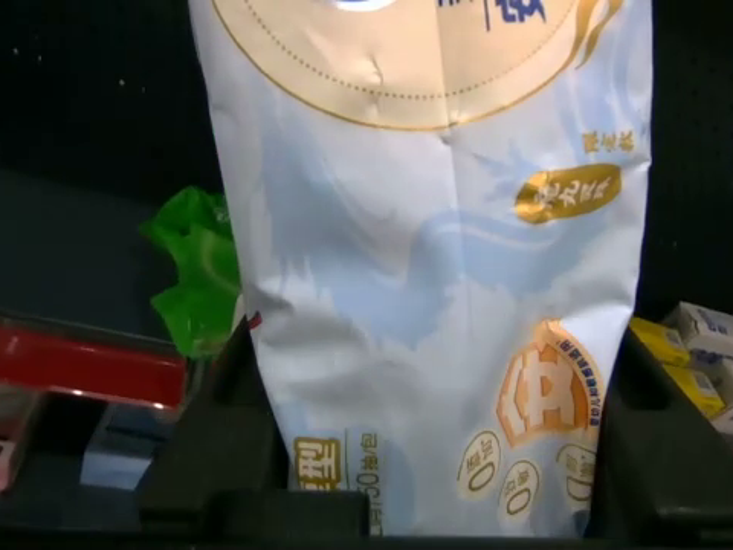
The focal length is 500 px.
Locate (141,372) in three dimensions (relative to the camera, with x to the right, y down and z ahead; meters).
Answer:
(-0.151, 0.065, 0.339)

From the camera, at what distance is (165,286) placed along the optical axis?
37.7 centimetres

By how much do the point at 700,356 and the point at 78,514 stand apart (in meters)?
0.706

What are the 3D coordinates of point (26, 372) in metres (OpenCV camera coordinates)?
(-0.220, 0.063, 0.329)

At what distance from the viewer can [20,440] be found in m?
0.629

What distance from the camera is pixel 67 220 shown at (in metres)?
0.396

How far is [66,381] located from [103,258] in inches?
3.68

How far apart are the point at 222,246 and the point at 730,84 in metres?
0.535

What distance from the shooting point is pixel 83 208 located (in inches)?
16.07

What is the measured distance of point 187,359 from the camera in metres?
0.343

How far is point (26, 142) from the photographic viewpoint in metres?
0.412

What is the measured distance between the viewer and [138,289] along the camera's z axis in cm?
36.9

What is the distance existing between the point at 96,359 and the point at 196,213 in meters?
0.132

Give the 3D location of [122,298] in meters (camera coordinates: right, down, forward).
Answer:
(-0.174, 0.017, 0.361)

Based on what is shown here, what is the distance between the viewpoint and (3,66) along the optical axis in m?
0.392

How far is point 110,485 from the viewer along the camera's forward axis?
0.644 metres

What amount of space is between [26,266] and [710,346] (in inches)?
21.90

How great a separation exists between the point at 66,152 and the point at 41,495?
1.463ft
